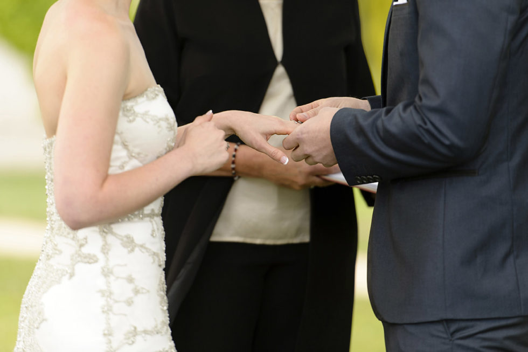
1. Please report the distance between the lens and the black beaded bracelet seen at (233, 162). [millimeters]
1845 mm from the camera.
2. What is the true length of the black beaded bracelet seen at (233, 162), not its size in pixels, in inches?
I'd guess 2.8 in.
